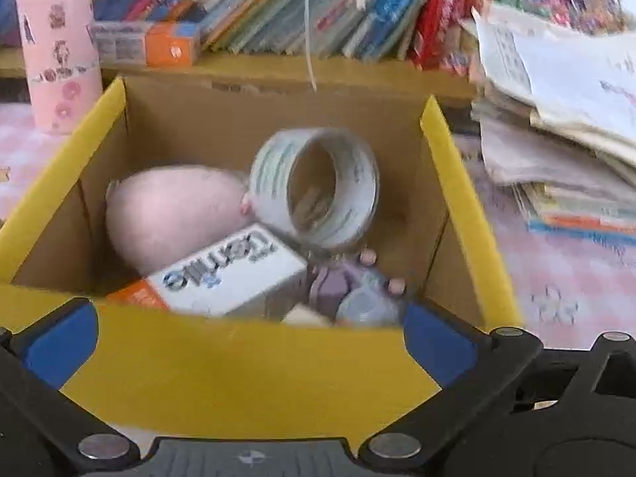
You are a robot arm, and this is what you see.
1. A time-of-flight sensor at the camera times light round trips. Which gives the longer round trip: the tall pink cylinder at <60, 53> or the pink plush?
the tall pink cylinder
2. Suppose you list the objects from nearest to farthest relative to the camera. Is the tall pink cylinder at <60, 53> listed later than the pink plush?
yes
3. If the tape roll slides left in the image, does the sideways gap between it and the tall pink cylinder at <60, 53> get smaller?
yes
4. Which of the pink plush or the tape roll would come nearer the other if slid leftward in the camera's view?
the tape roll
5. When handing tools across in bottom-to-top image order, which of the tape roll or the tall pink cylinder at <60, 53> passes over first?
the tape roll
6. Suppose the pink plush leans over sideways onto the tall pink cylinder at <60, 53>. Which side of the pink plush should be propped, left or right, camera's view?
left
